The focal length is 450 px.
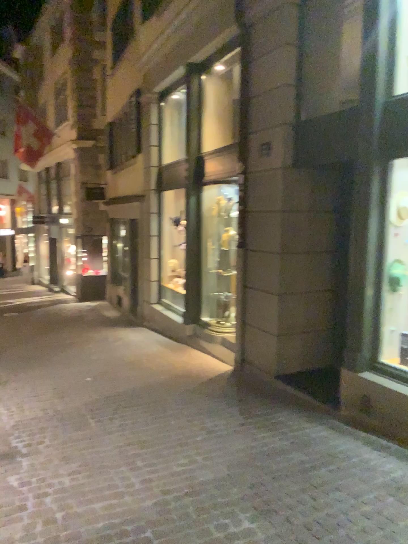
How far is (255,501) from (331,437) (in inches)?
46.0

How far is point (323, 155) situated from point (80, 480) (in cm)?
366

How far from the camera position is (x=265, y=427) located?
157 inches

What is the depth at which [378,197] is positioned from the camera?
12.8 feet

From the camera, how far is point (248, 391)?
493 centimetres

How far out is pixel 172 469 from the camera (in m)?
3.24

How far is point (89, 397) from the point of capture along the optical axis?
4895mm

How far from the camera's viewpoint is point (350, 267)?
4.10 meters

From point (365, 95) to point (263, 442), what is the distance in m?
3.10

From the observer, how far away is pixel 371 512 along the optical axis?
267 cm

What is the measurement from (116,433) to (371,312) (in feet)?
8.16

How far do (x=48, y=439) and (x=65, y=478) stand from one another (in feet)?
2.51

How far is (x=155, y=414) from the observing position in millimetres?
4352

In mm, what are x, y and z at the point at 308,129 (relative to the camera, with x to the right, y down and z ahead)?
(1124, -1460, 4832)

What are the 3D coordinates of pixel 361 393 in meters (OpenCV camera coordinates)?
(1.42, 1.14, 4.05)

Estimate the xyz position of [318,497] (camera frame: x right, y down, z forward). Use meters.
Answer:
(0.73, 1.46, 2.84)

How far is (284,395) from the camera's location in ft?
15.6

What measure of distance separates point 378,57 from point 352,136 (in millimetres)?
678
